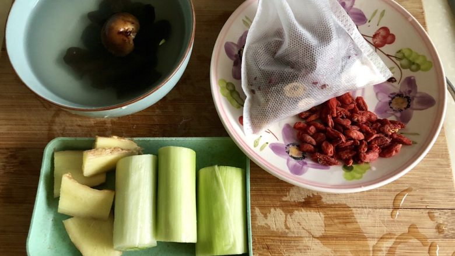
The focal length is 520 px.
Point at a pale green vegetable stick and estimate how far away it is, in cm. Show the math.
Location: (136, 203)
Edge pixels: (132, 249), (138, 155)
Span in the image = sqrt((138 - 132)**2 + (249 - 155)**2) = 94 px
Real span ~ 6.3 cm
Depth = focal length * real span / span in the image = 520 * 6.3 / 94 = 34.9 cm
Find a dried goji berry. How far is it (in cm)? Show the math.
Location: (324, 160)
Edge pixels: (311, 155), (340, 163)
Span in the image = sqrt((340 - 311)**2 + (163 - 155)**2) = 30 px
Real span ~ 2.1 cm
Depth = focal length * real span / span in the image = 520 * 2.1 / 30 = 36.4 cm
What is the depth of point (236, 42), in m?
0.398
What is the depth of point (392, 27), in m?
0.405
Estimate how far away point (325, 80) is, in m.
0.370
